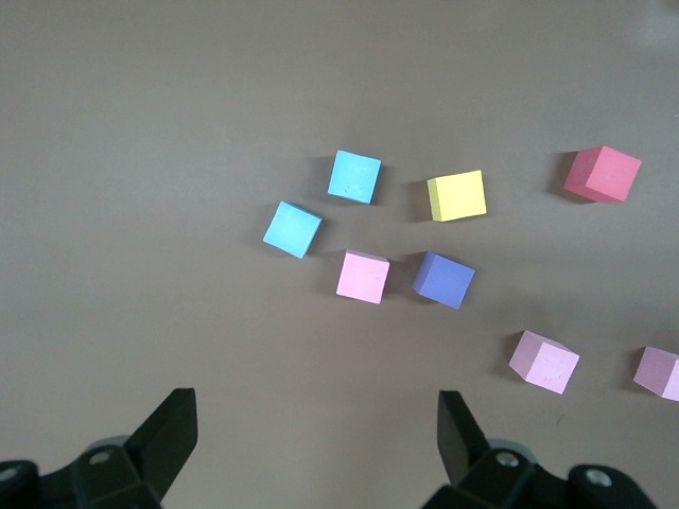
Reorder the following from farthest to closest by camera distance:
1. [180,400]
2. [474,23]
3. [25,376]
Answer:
[25,376] → [474,23] → [180,400]

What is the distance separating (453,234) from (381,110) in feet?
0.707

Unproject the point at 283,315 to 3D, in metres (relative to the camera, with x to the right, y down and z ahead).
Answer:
(-0.092, 0.088, 0.641)

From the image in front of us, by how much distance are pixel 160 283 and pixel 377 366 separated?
0.362m

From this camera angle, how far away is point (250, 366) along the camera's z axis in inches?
25.58

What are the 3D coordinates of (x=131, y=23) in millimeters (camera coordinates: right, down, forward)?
(-307, -342, 591)

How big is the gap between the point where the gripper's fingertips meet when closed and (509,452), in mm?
79

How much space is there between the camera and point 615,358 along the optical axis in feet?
2.137

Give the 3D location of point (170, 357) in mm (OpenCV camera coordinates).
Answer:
(-273, 157, 648)

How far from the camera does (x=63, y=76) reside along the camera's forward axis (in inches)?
23.58

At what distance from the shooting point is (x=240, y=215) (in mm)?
623

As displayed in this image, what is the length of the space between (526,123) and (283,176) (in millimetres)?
372

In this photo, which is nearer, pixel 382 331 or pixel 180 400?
pixel 180 400

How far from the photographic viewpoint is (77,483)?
0.314 feet

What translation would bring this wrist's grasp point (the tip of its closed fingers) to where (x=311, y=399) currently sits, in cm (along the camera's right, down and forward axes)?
(-4.0, 16.2, 49.2)

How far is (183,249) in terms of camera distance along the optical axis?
62.9cm

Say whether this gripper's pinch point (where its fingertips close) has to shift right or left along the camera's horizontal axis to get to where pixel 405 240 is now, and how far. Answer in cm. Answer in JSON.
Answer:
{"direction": "right", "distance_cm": 10.7}

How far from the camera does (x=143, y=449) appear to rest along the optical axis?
0.377ft

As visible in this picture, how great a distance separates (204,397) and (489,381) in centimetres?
45.7

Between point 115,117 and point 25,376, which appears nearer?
point 115,117

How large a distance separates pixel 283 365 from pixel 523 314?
0.386m

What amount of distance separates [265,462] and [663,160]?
78.1cm

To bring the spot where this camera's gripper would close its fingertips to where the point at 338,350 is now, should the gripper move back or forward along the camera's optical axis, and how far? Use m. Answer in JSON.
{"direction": "forward", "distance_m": 0.483}

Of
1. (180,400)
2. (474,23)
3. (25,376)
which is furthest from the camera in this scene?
(25,376)

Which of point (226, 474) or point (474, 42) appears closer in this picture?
point (474, 42)

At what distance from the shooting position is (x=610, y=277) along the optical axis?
2.089 feet

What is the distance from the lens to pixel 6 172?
2.015 feet
